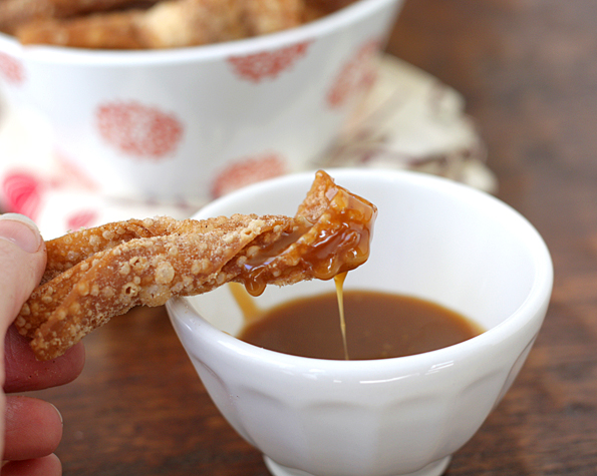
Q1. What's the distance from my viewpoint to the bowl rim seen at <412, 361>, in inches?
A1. It's 9.9in away.

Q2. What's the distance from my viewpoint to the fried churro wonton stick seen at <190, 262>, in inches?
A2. It's 10.4in away.

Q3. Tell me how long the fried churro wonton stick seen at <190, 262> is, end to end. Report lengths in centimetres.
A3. Around 9.5cm long.

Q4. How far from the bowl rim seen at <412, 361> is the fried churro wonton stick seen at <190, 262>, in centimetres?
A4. Somewhere around 6.2cm.

